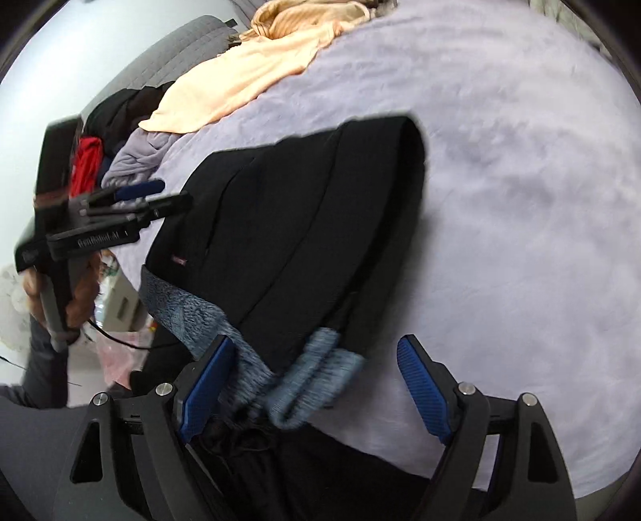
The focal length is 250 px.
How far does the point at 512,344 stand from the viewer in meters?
0.102

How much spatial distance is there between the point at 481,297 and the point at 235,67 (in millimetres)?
805

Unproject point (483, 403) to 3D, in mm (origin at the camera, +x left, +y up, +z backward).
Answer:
(-54, -43, -58)

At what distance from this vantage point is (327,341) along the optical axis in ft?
0.326

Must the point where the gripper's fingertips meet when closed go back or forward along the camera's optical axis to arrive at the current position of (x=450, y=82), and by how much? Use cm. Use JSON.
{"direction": "forward", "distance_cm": 7.4}

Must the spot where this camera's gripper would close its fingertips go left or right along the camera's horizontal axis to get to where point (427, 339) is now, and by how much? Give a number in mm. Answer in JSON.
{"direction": "right", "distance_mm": 64}

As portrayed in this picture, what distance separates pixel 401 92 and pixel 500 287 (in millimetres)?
247

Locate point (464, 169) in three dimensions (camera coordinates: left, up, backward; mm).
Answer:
(-119, 82, -159)

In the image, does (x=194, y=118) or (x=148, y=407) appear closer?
(x=148, y=407)

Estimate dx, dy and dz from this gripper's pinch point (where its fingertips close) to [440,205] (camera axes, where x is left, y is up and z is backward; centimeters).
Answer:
(-9.0, 8.4, -3.0)

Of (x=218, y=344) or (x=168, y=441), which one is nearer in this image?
(x=168, y=441)

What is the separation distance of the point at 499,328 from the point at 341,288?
0.322ft

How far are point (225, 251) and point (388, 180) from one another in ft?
0.339

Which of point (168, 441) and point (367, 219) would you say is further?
point (367, 219)

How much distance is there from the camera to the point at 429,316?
0.444 feet

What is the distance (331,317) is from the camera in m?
0.103

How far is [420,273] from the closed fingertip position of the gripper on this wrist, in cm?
7.7

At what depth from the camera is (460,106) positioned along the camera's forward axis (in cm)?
18.4

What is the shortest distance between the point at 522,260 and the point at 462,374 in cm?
8.1

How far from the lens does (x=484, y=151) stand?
15.5 centimetres

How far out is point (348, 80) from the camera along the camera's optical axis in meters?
0.287

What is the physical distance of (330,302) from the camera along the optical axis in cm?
10.3

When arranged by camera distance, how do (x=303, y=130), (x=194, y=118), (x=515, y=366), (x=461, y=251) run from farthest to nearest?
1. (x=194, y=118)
2. (x=303, y=130)
3. (x=461, y=251)
4. (x=515, y=366)

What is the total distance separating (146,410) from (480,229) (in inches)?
7.77

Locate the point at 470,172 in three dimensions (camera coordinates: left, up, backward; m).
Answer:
(-0.122, 0.078, -0.156)

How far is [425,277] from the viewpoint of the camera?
0.147m

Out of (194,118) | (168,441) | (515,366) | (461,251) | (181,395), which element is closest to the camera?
(168,441)
